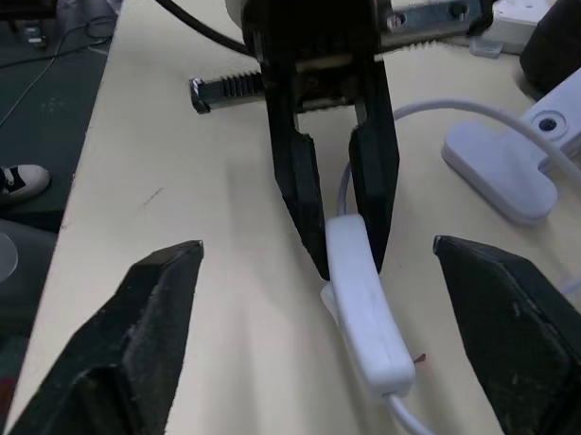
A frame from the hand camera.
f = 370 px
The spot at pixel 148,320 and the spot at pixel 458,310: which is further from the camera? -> the spot at pixel 458,310
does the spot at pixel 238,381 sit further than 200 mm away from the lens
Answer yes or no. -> no
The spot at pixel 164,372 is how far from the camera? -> 71 mm
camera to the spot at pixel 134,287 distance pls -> 70 mm
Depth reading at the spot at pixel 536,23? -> 283 mm
